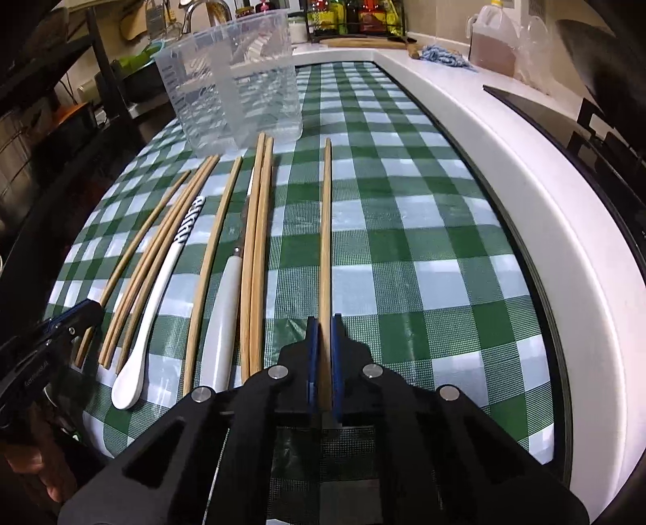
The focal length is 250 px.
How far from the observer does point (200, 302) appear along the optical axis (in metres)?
0.142

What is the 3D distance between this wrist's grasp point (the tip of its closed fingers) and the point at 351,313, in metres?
0.018

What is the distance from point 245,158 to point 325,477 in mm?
277

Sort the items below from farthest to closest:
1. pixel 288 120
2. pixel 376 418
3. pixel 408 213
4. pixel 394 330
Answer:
1. pixel 288 120
2. pixel 408 213
3. pixel 394 330
4. pixel 376 418

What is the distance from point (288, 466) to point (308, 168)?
222mm

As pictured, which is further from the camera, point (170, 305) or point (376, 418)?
point (170, 305)

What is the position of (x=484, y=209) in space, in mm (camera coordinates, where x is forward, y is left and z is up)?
(166, -130, 44)

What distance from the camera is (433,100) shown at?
0.751 feet

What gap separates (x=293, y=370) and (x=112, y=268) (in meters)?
0.213

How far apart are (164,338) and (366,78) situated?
1.805 feet

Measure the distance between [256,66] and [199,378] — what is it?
0.265m

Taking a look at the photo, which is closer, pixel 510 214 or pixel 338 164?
pixel 510 214

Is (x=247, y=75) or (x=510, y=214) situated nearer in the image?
(x=510, y=214)

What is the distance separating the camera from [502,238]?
149 millimetres

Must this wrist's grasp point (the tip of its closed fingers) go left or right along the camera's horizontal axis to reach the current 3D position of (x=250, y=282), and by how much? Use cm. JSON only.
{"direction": "left", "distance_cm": 4.3}

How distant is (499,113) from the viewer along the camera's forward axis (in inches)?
6.82

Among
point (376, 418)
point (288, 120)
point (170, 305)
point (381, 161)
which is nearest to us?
point (376, 418)

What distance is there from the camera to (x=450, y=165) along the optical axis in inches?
7.90

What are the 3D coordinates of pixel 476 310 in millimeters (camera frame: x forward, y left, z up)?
(123, -90, -27)

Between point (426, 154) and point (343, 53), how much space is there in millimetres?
530

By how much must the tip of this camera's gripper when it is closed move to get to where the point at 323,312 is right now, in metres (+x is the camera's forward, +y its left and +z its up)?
(0.001, 0.001, 0.011)

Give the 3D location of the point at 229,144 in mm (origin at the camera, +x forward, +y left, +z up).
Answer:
(251, 109, 139)

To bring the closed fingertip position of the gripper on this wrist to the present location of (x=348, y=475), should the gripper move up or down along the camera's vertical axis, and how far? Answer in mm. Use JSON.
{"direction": "down", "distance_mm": 61}

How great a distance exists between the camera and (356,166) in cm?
20.7

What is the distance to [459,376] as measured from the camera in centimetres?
10.5

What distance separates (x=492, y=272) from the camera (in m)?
0.135

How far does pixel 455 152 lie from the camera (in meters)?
0.216
